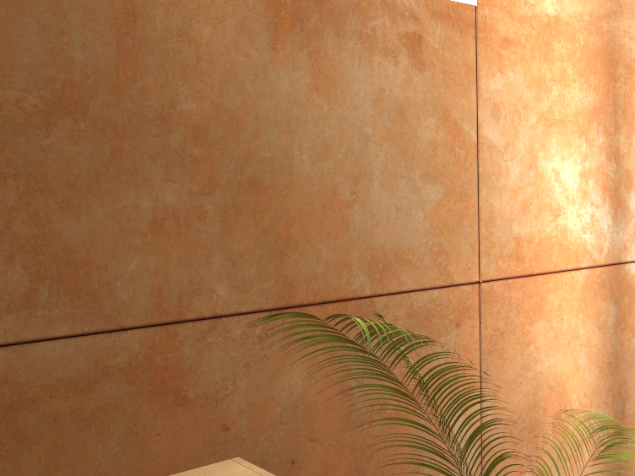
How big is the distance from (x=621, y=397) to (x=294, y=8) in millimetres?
1642

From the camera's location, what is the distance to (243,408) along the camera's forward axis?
1.52m

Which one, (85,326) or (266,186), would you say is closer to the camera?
(85,326)

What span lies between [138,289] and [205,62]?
45cm

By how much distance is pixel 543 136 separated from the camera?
211 centimetres

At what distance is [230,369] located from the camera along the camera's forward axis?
1492 mm

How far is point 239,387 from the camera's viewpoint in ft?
4.95

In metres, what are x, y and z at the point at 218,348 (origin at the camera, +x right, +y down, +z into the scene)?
(-0.19, 0.22, 1.47)

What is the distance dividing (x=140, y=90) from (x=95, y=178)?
0.60 ft

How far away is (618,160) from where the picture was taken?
2.36m

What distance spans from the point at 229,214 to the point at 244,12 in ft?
1.34

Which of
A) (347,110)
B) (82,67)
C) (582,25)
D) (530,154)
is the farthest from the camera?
(582,25)

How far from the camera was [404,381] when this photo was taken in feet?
5.90

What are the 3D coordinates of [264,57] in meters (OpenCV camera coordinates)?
(-0.11, -0.37, 1.51)

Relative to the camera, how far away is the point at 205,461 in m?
1.47

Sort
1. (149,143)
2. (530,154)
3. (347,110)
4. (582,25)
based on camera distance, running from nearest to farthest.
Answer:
(149,143)
(347,110)
(530,154)
(582,25)

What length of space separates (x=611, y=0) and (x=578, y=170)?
562 millimetres

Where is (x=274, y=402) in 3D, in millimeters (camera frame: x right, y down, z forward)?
(-89, 341, 1564)

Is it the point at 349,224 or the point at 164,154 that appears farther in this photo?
the point at 349,224

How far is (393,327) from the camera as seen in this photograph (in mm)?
1110

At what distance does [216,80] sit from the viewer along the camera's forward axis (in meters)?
1.45

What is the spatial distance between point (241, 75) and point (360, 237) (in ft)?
1.52

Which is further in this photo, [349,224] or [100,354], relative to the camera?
[349,224]
